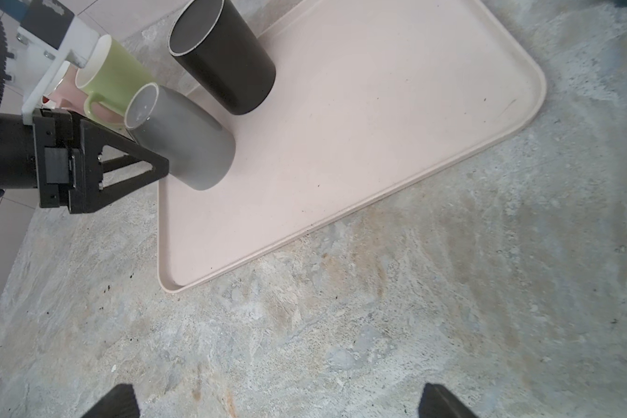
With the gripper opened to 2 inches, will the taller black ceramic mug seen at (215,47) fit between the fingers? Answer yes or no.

no

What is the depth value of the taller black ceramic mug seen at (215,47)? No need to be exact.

around 0.31 meters

